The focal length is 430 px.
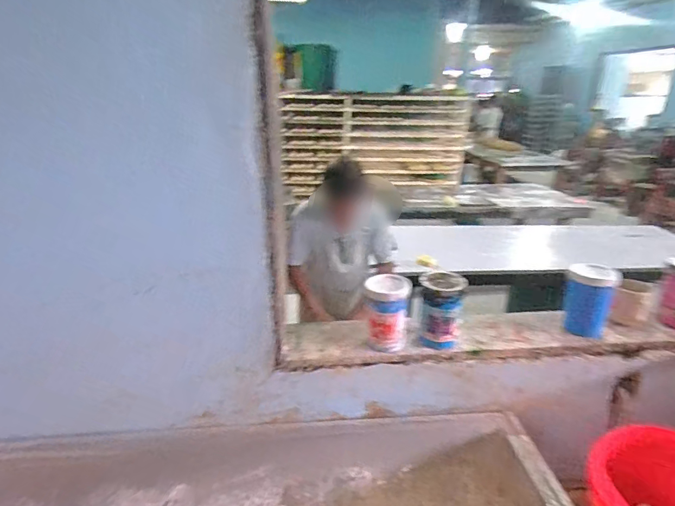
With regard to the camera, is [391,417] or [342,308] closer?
[391,417]

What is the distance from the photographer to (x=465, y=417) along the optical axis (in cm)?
93.8

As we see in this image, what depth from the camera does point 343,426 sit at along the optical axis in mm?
919

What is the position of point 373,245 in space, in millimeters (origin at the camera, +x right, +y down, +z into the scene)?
(171, -35, 2039)

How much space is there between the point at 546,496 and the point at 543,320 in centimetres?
39.0

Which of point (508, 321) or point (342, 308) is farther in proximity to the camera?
point (342, 308)

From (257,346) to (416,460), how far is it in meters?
0.43

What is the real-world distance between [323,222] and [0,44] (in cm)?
169.3

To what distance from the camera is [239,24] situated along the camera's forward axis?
634 millimetres

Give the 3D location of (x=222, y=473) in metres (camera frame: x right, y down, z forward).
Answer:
(-0.240, 0.461, 0.887)

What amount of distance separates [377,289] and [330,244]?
115.6 cm

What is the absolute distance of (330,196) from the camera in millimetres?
1942

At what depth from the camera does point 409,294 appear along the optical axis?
2.836 feet

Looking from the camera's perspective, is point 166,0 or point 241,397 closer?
point 166,0

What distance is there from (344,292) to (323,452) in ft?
3.70

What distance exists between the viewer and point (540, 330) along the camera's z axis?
3.205 ft

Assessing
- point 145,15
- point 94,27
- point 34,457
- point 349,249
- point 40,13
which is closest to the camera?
point 40,13

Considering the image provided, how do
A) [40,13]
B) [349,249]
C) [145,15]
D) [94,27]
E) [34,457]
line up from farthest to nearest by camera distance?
1. [349,249]
2. [34,457]
3. [145,15]
4. [94,27]
5. [40,13]

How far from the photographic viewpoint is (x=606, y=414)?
0.98 m

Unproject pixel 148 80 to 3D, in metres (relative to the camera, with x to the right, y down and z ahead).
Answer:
(-0.239, -0.218, 0.543)

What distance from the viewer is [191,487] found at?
0.87 meters

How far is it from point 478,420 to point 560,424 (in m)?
0.19

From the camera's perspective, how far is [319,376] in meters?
0.90
